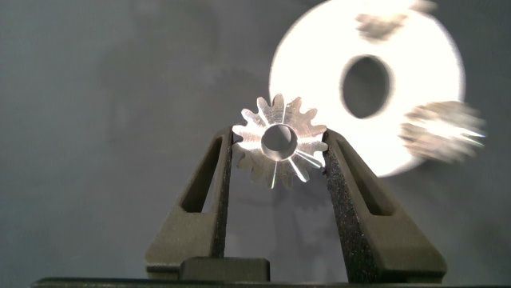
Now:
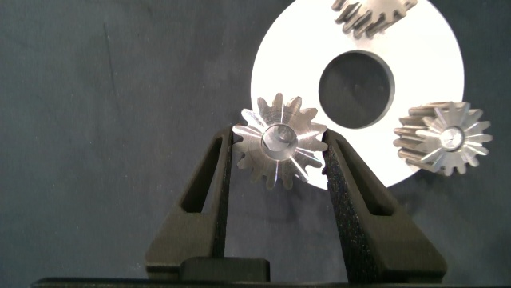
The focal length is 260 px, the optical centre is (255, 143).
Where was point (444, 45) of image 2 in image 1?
[440, 51]
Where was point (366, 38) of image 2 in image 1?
[373, 43]
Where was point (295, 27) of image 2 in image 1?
[311, 32]
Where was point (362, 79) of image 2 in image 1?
[368, 79]
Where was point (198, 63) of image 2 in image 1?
[225, 60]
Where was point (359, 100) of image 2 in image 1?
[366, 97]
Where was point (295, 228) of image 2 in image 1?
[305, 212]
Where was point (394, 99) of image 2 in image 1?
[397, 97]
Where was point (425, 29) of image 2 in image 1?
[424, 37]
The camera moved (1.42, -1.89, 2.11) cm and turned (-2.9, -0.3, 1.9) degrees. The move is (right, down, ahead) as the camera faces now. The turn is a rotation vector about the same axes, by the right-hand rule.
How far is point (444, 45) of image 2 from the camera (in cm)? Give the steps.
In image 1: (440, 51)
Lens distortion: small
Without the rotation = (440, 51) rotated by (2.9, 0.3, -1.9) degrees = (442, 29)
Disparity in y = 29 − 45 = -16 px
Pixels from centre = 29 − 143 = -114 px
Depth = (focal length × move down − pixels from centre × move ahead) / disparity = (260 × (-1.89) − (-114) × 2.11) / (-16) = (-491.4 − (-240.54)) / (-16) = -250.86 / (-16) = 15.7 cm
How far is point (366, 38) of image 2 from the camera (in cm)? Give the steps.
In image 1: (373, 43)
Lens distortion: small
Without the rotation = (373, 43) rotated by (2.9, 0.3, -1.9) degrees = (374, 23)
Disparity in y = 23 − 38 = -15 px
Pixels from centre = 23 − 143 = -120 px
Depth = (focal length × move down − pixels from centre × move ahead) / disparity = (260 × (-1.89) − (-120) × 2.11) / (-15) = (-491.4 − (-253.2)) / (-15) = -238.2 / (-15) = 15.9 cm
